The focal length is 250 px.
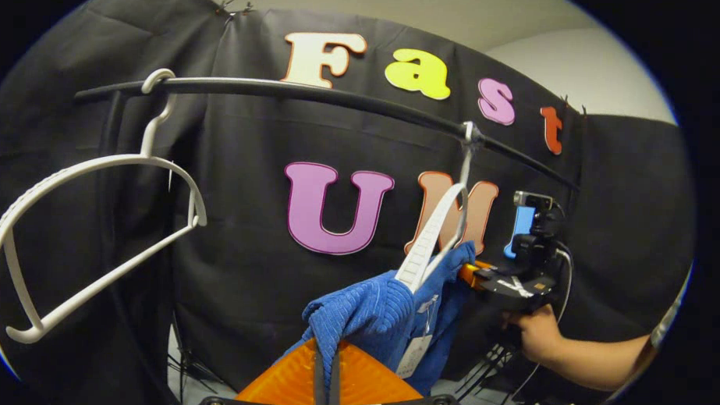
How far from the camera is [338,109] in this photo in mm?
694

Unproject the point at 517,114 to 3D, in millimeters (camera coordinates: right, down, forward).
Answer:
(690, -444, 859)

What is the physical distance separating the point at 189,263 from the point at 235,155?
1.304 feet

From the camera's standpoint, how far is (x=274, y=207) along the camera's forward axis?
0.673 metres

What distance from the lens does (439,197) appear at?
748 mm

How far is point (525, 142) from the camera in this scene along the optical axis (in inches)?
34.38

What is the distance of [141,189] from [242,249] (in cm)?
35.4

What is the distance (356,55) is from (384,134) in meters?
0.339

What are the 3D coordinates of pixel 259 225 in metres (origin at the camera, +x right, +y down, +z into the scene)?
(-0.285, 0.070, 0.665)

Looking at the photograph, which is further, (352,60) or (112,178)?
(352,60)

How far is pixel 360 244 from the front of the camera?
0.724 m

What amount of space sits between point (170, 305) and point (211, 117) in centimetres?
68.3

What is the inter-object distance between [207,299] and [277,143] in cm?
59.2

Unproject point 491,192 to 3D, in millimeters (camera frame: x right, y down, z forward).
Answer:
(469, -52, 805)

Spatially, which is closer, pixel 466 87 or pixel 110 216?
pixel 110 216

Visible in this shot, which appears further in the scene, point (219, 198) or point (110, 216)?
point (219, 198)

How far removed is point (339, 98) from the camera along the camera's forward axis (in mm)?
205

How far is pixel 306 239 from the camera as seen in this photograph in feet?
2.265

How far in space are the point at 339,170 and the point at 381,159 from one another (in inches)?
5.02

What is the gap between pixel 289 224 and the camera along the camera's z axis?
68.1 cm

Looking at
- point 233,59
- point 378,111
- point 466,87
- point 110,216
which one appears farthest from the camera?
point 466,87

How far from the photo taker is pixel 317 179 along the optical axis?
687 millimetres

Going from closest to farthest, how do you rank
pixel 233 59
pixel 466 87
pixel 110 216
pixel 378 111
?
pixel 378 111 → pixel 110 216 → pixel 233 59 → pixel 466 87
